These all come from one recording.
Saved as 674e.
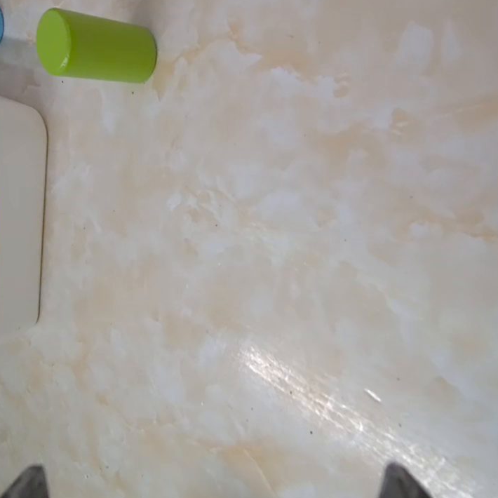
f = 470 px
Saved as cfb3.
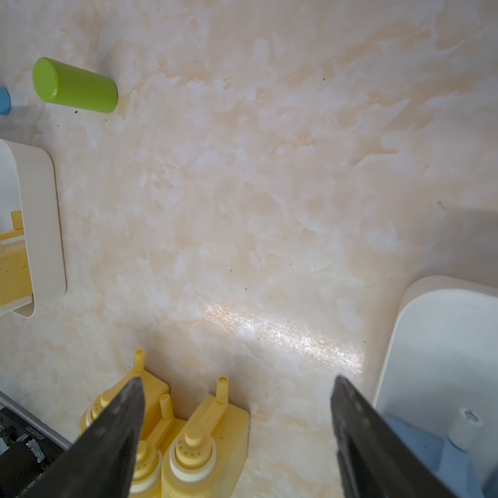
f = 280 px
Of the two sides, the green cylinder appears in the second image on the left.
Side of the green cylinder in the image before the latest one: left.
